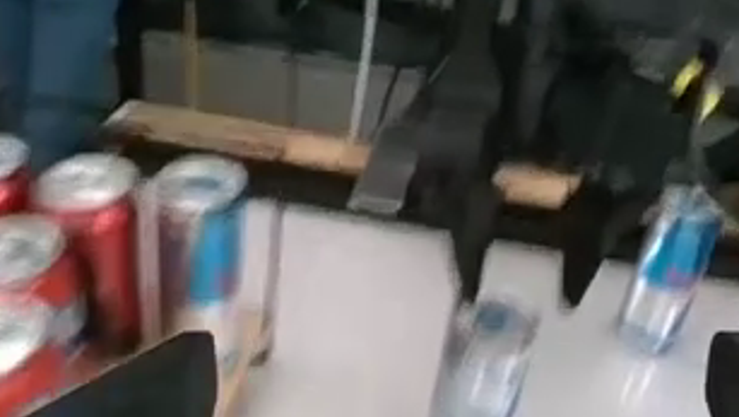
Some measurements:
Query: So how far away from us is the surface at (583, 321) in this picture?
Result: Approximately 0.674 metres.
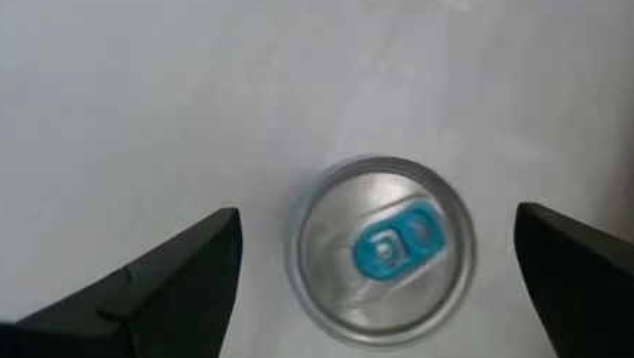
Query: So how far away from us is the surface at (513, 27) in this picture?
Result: Approximately 0.275 metres.
